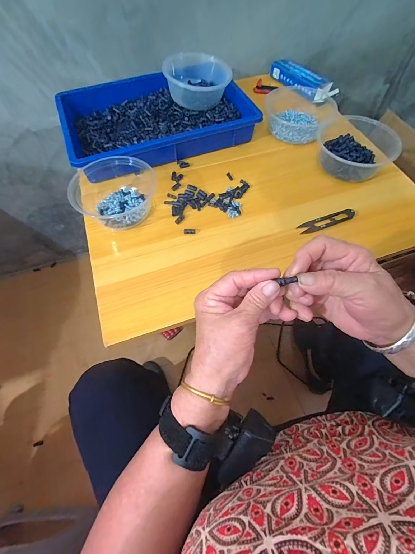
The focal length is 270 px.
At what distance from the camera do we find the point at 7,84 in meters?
0.584

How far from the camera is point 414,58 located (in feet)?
2.599

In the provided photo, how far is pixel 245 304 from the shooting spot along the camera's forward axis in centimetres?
24.0

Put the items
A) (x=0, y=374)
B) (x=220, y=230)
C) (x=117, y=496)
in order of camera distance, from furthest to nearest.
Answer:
(x=0, y=374) → (x=220, y=230) → (x=117, y=496)

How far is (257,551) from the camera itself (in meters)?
0.162

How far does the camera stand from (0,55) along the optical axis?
54.5cm

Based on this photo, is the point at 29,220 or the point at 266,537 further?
the point at 29,220

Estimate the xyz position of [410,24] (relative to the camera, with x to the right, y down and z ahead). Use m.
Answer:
(0.564, -0.699, 0.748)

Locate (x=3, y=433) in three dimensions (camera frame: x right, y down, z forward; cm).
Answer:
(-57.7, 44.2, 76.2)

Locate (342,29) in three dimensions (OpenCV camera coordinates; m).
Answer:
(0.355, -0.650, 0.710)

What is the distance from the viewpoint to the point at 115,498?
22.9 cm

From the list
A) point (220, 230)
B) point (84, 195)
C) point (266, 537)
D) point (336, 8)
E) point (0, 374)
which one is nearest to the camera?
point (266, 537)

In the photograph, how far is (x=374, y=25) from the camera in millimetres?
724

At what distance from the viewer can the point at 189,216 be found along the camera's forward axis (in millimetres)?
470

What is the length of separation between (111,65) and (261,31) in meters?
0.365

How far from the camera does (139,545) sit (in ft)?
0.685

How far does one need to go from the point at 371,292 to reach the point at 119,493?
267 mm

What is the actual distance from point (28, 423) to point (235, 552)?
85.3 centimetres

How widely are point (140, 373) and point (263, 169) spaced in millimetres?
446

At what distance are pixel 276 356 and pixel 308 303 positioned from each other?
648mm

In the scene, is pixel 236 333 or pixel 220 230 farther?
pixel 220 230

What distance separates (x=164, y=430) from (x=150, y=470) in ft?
0.102

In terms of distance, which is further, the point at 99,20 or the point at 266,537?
the point at 99,20
